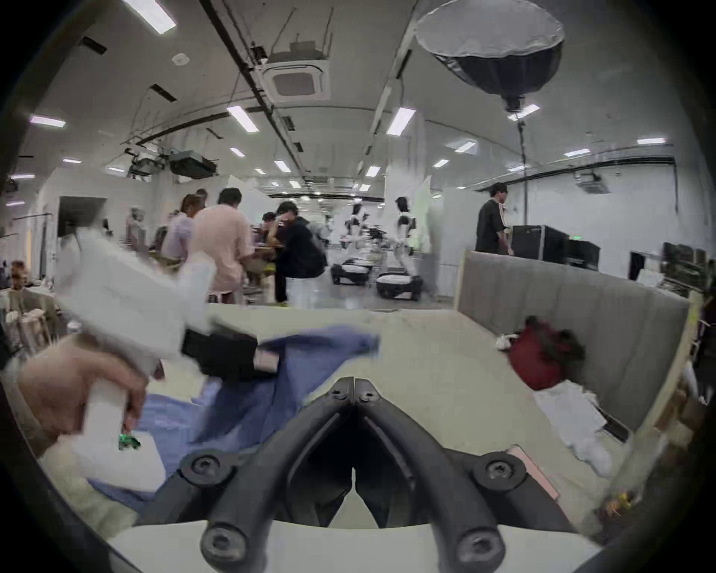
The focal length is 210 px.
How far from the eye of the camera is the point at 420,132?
5.070m

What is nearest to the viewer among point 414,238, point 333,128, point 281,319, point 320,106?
point 281,319

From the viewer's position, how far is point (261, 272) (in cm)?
191.6

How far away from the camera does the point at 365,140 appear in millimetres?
6499

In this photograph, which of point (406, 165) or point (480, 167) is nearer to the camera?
point (406, 165)

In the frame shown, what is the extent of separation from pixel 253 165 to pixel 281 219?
6878 millimetres

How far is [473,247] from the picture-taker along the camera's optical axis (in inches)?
118.03

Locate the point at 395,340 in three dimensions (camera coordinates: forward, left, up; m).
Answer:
(0.782, -0.143, -0.202)

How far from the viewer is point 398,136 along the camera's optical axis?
5186mm

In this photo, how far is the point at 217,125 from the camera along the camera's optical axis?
4.755 metres

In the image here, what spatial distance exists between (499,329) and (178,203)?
28.464 feet

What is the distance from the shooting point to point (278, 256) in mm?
2100

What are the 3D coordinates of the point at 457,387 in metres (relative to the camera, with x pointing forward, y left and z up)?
(0.494, -0.270, -0.272)

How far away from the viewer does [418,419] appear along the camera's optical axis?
389 mm

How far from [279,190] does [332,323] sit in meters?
8.371

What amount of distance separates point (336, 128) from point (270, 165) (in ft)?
9.218

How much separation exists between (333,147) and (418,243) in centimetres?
607.0

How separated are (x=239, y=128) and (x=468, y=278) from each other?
826.3 cm

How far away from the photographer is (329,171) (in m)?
7.945

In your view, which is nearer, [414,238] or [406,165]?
[414,238]

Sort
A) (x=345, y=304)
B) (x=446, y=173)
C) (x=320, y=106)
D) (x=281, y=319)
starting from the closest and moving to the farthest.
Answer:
(x=281, y=319) → (x=345, y=304) → (x=320, y=106) → (x=446, y=173)

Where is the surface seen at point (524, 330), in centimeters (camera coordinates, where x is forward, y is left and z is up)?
(57.4, -57.4, -14.9)

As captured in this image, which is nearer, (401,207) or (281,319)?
(281,319)
